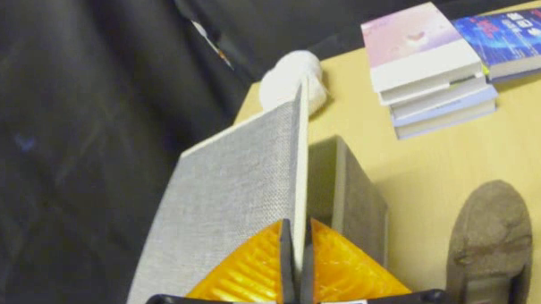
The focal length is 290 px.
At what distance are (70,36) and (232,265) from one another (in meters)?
0.69

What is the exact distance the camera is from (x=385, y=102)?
41.4 cm

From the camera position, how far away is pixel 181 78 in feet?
2.61

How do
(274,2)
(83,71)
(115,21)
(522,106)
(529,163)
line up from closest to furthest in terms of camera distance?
(529,163) < (522,106) < (83,71) < (115,21) < (274,2)

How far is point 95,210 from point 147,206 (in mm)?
137

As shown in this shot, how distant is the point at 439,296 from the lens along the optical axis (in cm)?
6.9

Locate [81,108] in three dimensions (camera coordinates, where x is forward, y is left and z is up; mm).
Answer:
(549, 421, 91)

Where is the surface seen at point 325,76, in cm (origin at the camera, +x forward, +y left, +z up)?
(69.2, -13.6, 21.3)

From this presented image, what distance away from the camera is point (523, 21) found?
349 mm

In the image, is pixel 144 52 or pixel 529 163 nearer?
pixel 529 163

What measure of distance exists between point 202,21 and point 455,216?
0.92m

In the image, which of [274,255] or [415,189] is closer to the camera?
[274,255]

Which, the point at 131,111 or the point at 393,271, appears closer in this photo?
the point at 393,271

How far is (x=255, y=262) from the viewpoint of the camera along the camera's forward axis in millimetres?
108

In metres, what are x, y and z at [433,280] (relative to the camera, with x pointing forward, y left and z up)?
(0.276, -0.182, -0.182)

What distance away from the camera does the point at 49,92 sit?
47.5 cm

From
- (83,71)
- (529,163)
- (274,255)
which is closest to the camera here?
(274,255)

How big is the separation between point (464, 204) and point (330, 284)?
0.32 meters

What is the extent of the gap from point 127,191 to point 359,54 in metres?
0.69

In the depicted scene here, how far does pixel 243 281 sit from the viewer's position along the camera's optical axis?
96 millimetres

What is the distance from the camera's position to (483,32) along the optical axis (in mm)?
384

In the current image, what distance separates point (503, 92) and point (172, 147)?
29.67 inches

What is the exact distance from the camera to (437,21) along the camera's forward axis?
430 mm
